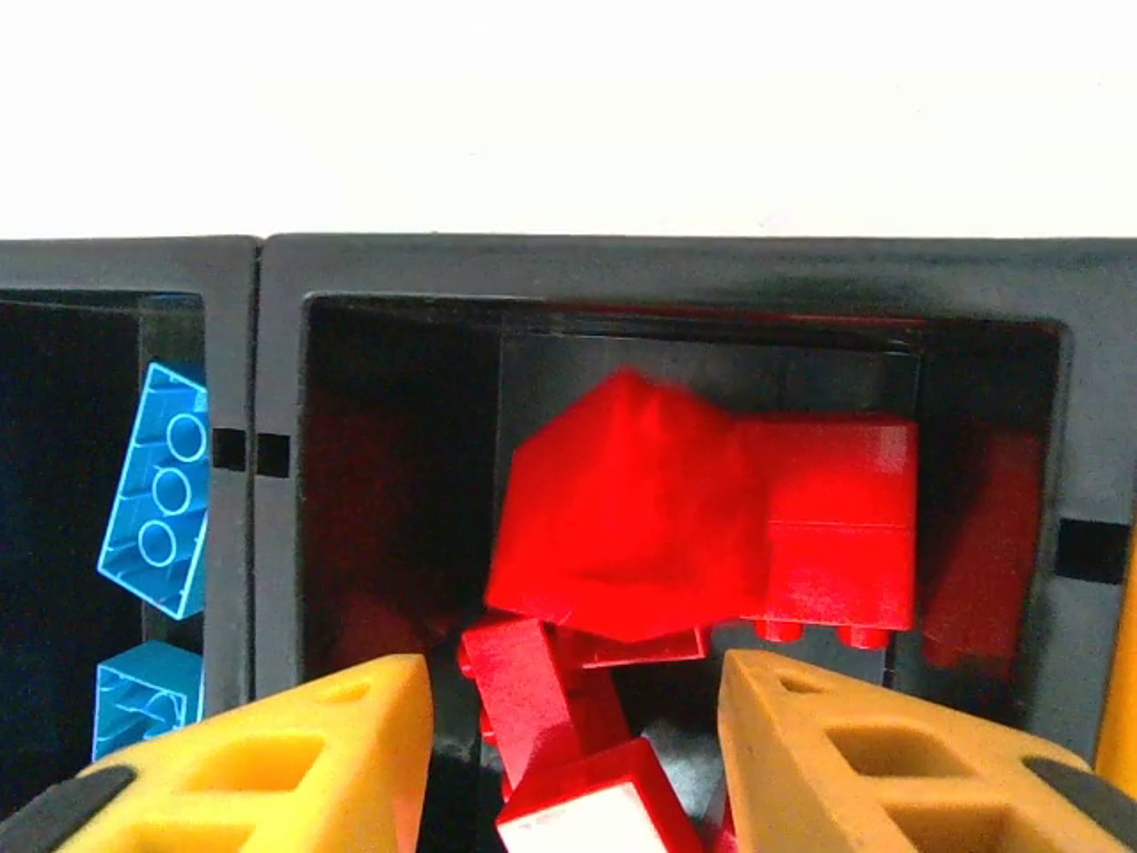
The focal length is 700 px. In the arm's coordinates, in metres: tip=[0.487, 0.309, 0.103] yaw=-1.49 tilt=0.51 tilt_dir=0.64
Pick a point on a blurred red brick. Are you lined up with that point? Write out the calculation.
Blurred red brick: pixel (622, 507)
Going straight down, the gripper lands at: (635, 602)
Offset right in the image ≈ -0.003 m
Offset up in the image ≈ 0.018 m
Image right, in the arm's axes = (cos(yaw), sin(yaw)) = (cos(-1.49), sin(-1.49)) = (0.081, -0.997)
Image up, in the arm's axes = (-sin(yaw), cos(yaw)) = (0.997, 0.081)
Move = offset right · image right + offset up · image up = -0.003 · (0.081, -0.997) + 0.018 · (0.997, 0.081) = (0.018, 0.004) m
Target = tip + move = (0.487, 0.309) + (0.018, 0.004) = (0.505, 0.313) m
Distance to move = √(0.018² + 0.004²) = 0.018 m
Lined up (within 0.02 m)? 0.018 < 0.02, so yes
